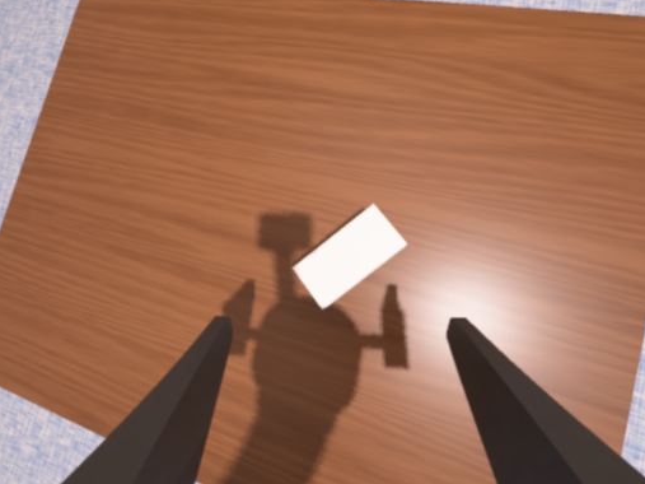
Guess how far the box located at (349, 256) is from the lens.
18.8 cm
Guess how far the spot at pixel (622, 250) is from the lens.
18.7 cm
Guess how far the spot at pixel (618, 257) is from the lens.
18.7 cm
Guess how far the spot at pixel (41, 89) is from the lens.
29.7 cm
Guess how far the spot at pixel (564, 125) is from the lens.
20.2 cm
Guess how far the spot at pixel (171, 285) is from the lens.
24.4 cm
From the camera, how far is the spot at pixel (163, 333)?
24.1 cm
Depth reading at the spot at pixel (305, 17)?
24.9 cm
